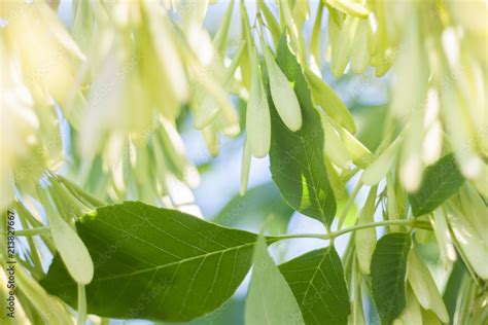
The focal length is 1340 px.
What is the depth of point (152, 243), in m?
0.486
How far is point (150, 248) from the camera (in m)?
0.487
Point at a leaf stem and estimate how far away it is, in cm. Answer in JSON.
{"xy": [350, 229], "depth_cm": 47.7}
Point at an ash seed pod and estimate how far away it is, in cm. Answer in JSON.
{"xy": [257, 115], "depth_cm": 46.4}
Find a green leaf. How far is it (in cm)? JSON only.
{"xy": [154, 263], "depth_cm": 48.7}
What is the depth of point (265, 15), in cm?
51.3
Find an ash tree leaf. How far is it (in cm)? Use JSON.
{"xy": [301, 150], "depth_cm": 47.6}
